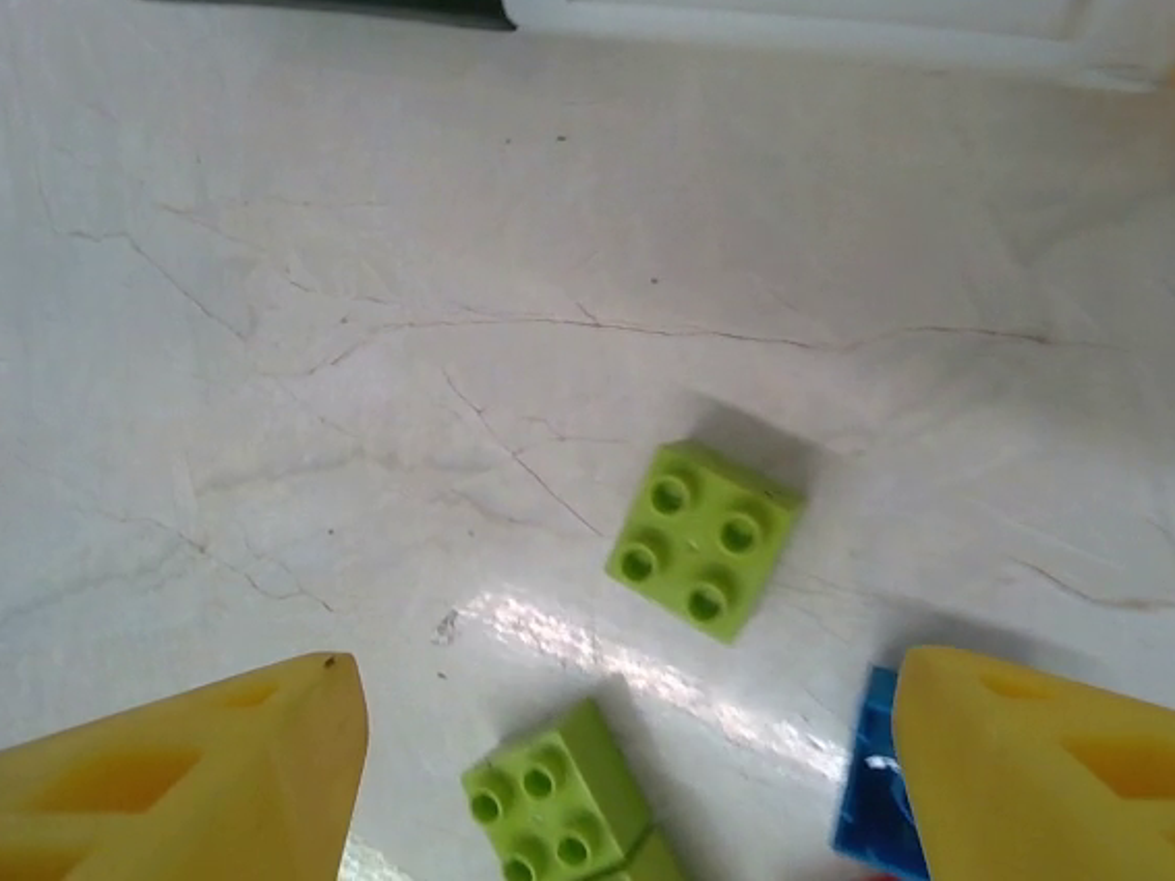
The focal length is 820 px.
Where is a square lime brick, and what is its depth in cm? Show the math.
Pixel: (705, 537)
Opposite edges: (667, 610), (738, 464)
Apparent span = sqrt((738 - 667)^2 + (610 - 464)^2) = 162 px
Actual span ≈ 3.4 cm
Distance = focal length * actual span / apparent span = 820 * 3.4 / 162 = 17.2 cm
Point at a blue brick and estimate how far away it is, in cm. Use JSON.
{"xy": [865, 807], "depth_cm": 15.7}
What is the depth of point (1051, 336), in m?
0.160
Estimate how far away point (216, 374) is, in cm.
24.4
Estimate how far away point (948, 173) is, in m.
0.166
